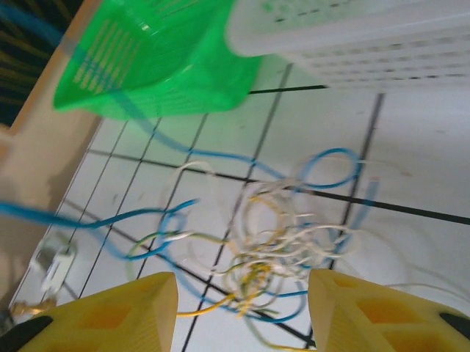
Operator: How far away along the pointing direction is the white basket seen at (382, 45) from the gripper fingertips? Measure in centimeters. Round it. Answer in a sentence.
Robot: In the pointing direction, the distance still to close between the jaws and the white basket seen at (382, 45) is 10cm.
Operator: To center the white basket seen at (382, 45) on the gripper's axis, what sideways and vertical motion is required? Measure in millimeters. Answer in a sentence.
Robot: The sideways and vertical offset from the gripper's axis to the white basket seen at (382, 45) is 74mm right and 68mm up.
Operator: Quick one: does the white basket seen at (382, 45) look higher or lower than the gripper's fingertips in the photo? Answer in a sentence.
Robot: In the photo, the white basket seen at (382, 45) appears higher than the gripper's fingertips.
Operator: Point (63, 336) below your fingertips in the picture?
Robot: Yes.
